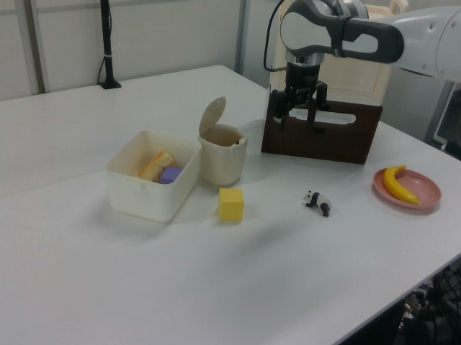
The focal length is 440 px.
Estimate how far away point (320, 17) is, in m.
0.77
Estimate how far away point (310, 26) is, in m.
0.78
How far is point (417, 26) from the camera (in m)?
0.67
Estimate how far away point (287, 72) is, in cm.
99.8
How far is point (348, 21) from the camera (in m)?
0.72
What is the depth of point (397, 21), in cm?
68.1
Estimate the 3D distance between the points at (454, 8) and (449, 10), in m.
0.007
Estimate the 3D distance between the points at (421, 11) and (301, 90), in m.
0.37
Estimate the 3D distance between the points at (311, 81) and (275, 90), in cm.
8.3
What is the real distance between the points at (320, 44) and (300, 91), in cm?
24.5
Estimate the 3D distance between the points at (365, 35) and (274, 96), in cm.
32.4
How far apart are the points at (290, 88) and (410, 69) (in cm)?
33.4
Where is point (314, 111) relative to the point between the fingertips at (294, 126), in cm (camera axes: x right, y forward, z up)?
4.6, -0.9, 3.4
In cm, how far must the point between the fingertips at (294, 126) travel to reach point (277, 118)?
6.4
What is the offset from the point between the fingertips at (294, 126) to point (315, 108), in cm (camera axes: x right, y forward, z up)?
4.6, -1.7, 4.2
